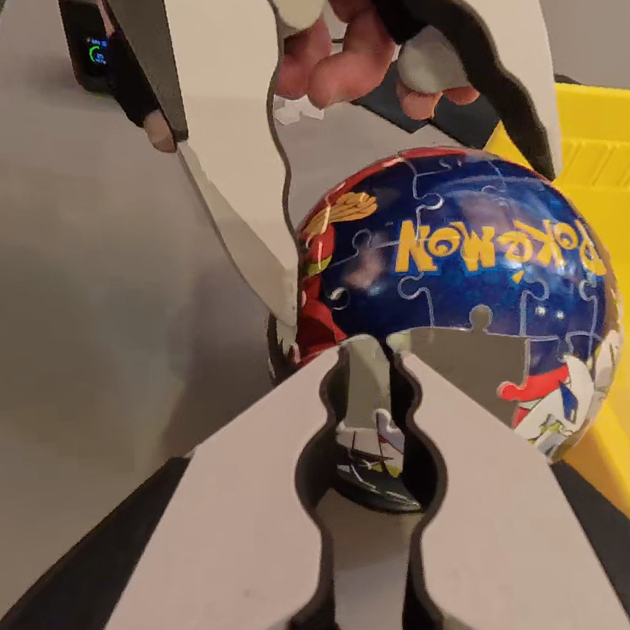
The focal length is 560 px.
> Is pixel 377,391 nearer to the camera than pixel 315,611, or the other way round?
Pixel 315,611.
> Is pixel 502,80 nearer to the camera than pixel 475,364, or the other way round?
Pixel 475,364.
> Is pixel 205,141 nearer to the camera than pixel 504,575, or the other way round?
Pixel 504,575.
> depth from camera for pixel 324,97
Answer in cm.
22.3 cm.
